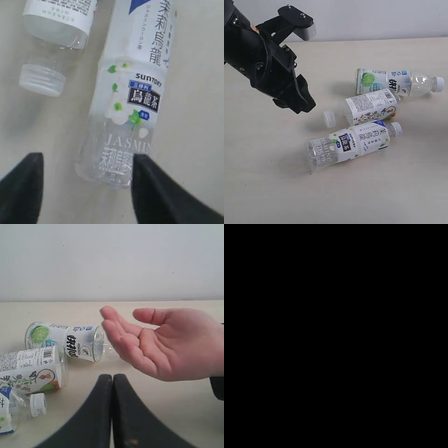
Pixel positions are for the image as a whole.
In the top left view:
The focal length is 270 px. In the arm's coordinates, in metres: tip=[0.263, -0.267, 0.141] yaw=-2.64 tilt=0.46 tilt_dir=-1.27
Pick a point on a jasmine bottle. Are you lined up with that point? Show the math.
Jasmine bottle: pixel (133, 90)
Spot straight below the gripper: (76, 148)
Gap right in the image ≈ 0.045 m
Gap up in the image ≈ 0.049 m
Image right, in the arm's axes = (cos(yaw), sin(yaw)) = (cos(-2.64), sin(-2.64)) = (-0.877, -0.481)
Image up, in the arm's axes = (-sin(yaw), cos(yaw)) = (0.481, -0.877)
Move = gap right * image right + gap up * image up = 0.045 * (-0.877, -0.481) + 0.049 * (0.481, -0.877) = (-0.016, -0.065) m
Goal = tip + move = (0.263, -0.267) + (-0.016, -0.065) = (0.247, -0.332) m
Distance to move = sqrt((-0.016)^2 + (-0.065)^2) = 0.067 m
Lined up (within 0.02 m)? 0.067 >= 0.02, so no
